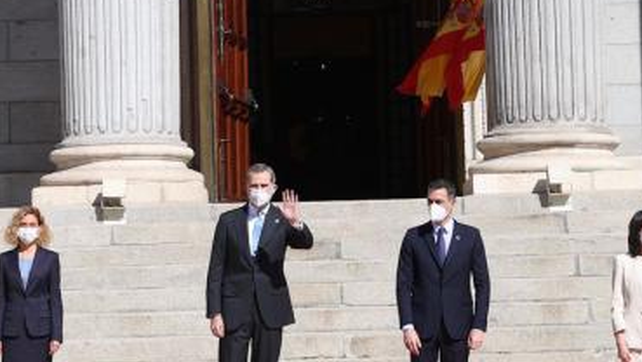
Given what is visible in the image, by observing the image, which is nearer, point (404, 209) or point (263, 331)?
point (263, 331)

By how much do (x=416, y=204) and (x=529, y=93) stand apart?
219 centimetres

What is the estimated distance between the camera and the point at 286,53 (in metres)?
39.2

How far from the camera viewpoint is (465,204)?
2024 centimetres

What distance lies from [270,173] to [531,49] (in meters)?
7.45

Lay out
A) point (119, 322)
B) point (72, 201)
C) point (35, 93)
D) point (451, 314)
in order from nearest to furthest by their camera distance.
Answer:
point (451, 314), point (119, 322), point (72, 201), point (35, 93)

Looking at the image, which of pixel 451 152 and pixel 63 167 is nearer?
pixel 63 167

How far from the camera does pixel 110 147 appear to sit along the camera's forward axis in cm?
2139

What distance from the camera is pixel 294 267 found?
18.5m

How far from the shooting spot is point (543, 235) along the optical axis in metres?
19.1

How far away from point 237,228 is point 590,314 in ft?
14.2

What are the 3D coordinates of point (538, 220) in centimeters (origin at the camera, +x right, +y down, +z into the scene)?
(219, 39, 1942)

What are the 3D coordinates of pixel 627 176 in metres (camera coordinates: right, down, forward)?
(3.37, -0.05, 21.17)

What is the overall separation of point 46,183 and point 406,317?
8.39m

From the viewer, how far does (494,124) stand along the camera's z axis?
21.9 meters

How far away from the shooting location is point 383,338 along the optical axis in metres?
16.9

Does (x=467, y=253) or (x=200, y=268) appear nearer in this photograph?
(x=467, y=253)

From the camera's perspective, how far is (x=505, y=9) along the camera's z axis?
2150 cm

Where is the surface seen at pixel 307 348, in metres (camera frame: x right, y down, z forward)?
(-0.12, 1.46, 16.80)

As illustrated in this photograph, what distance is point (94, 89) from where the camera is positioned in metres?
21.5

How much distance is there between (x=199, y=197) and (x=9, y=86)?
204 inches

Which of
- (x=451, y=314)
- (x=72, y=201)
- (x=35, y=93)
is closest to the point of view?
(x=451, y=314)

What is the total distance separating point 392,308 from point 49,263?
4.07m
